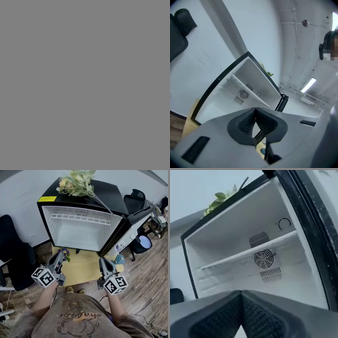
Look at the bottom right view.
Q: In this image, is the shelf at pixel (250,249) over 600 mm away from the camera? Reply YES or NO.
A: NO
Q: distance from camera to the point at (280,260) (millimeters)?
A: 440 mm from the camera.
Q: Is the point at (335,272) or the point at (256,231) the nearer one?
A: The point at (335,272), it seems.
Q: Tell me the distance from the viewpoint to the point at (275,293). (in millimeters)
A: Roughly 470 mm from the viewpoint.
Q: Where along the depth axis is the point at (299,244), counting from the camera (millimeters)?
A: 398 mm.
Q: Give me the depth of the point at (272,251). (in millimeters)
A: I'd say 446 mm.
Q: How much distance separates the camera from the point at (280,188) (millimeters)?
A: Roughly 206 mm.
